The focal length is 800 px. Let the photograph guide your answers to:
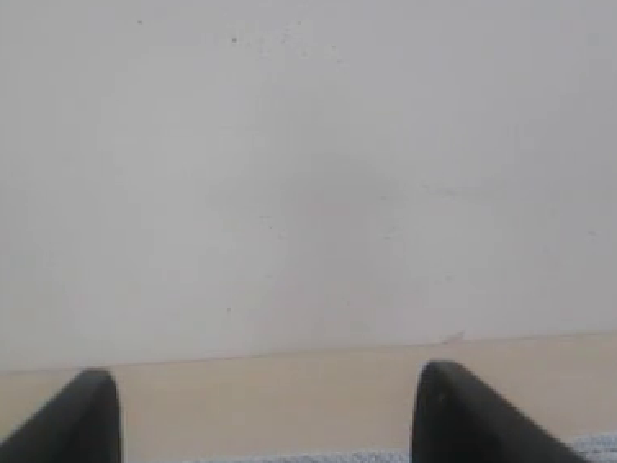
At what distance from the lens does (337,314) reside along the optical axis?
721 mm

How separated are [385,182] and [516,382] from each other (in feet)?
0.65

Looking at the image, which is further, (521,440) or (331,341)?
(331,341)

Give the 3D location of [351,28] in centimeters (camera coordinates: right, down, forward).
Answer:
(3.3, -16.1, 64.4)

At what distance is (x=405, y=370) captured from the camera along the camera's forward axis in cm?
69.7

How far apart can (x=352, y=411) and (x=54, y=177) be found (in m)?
0.30

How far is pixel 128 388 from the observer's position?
2.117 feet

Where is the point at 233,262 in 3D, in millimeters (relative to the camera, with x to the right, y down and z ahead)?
(-64, 27, 684)

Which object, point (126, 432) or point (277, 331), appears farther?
point (277, 331)

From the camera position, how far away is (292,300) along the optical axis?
0.71m

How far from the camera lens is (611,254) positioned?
76.6cm

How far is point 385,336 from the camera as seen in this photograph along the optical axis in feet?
2.43

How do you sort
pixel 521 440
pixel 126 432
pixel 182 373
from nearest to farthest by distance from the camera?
1. pixel 521 440
2. pixel 126 432
3. pixel 182 373

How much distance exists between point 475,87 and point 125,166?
0.972ft

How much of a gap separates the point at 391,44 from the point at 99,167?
0.25 metres

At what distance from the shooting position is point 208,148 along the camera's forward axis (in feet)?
2.13

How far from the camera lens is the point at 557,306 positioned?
2.536ft

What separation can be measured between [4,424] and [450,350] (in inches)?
15.20

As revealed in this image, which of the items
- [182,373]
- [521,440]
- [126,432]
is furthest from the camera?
[182,373]

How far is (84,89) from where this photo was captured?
614mm

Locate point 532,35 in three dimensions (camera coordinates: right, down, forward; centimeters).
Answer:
(18.3, -16.1, 67.7)

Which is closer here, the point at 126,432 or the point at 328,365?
the point at 126,432

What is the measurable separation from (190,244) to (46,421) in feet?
1.90
